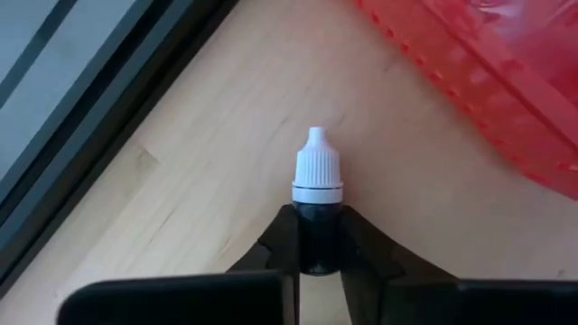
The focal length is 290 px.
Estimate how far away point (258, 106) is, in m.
0.094
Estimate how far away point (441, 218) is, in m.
0.087
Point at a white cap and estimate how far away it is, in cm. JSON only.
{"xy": [318, 185], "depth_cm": 8.6}
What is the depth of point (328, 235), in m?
0.087
